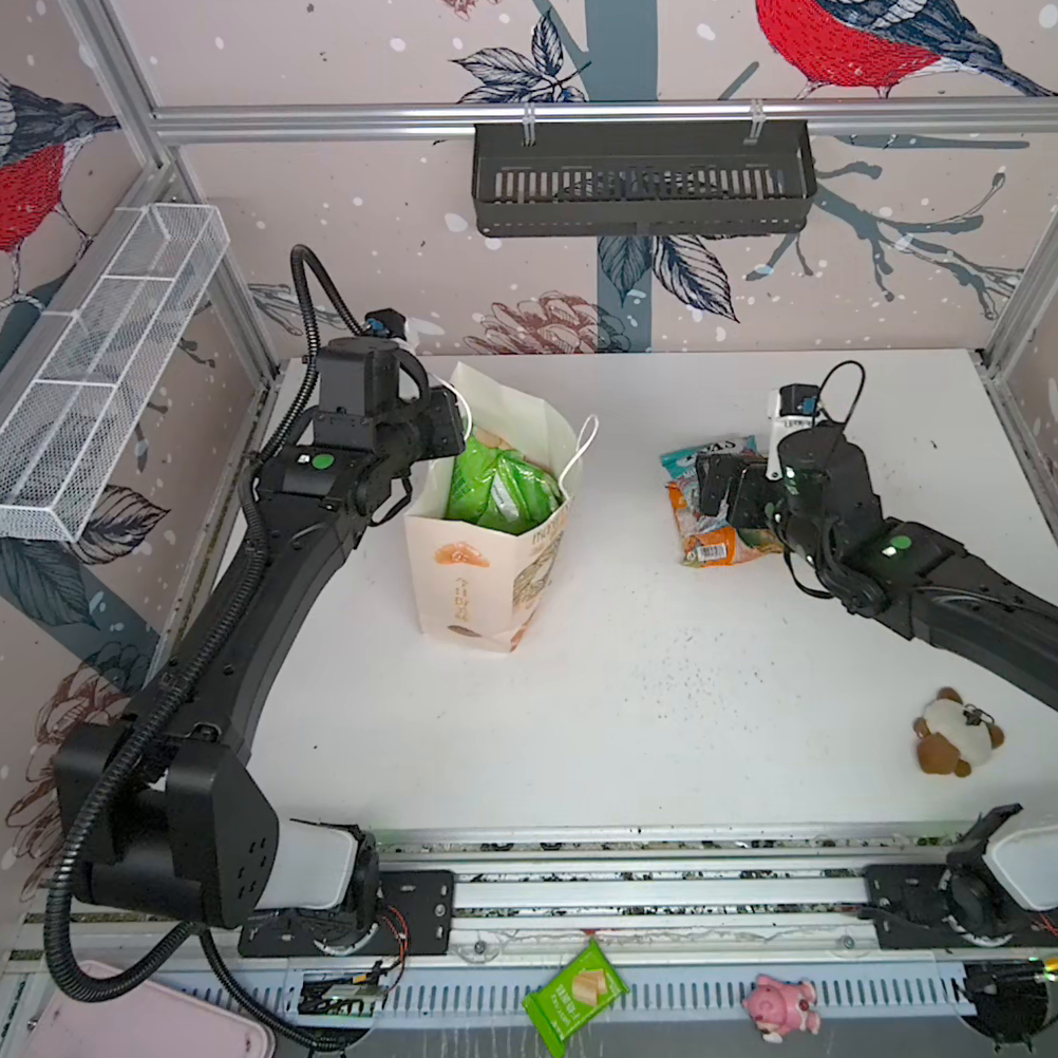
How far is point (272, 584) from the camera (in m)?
0.49
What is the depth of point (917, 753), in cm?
82.6
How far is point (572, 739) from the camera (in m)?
0.86
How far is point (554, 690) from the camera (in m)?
0.89
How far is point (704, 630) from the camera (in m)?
0.94
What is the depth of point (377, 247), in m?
1.12
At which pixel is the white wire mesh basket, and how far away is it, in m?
(170, 251), 0.934 m
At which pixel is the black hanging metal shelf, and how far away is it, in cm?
(592, 184), 107.0 cm
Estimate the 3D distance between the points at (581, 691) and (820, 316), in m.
0.69
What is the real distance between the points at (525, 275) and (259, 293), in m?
0.41
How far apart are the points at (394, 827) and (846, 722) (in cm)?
50.7
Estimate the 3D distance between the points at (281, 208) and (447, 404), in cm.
53.2
